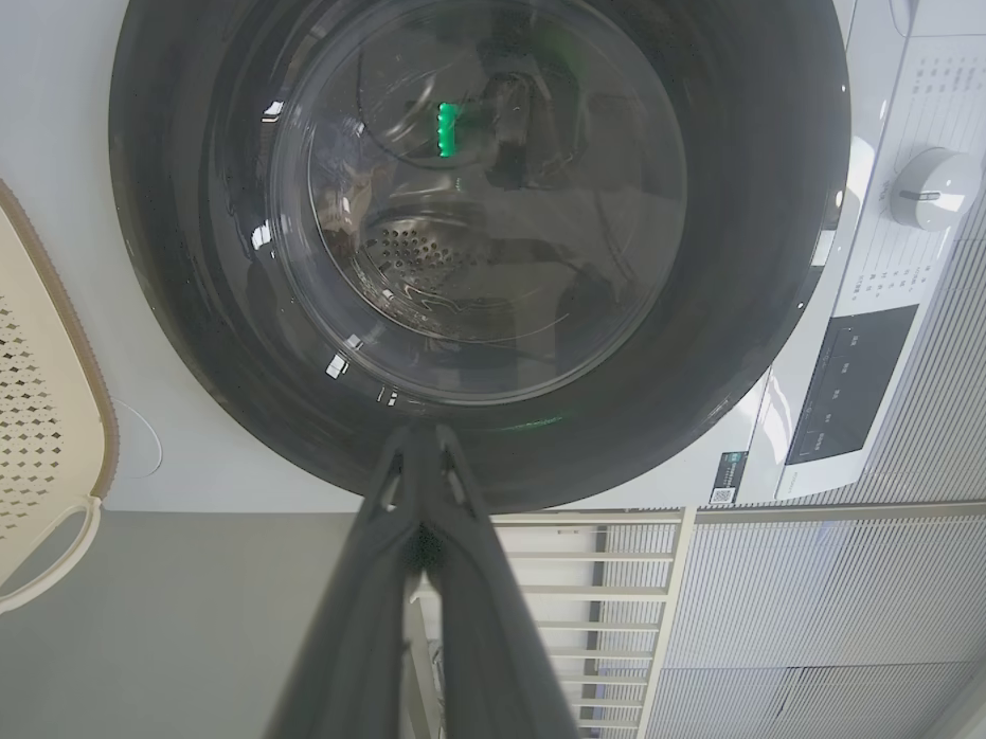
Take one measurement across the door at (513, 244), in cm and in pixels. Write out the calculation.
Actual size ≈ 46.9 cm
Edges: (127, 244), (814, 244)
Size in the image = 814 − 127 = 687 px
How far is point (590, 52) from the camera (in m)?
0.33
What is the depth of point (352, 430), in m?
0.44
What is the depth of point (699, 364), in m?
0.39
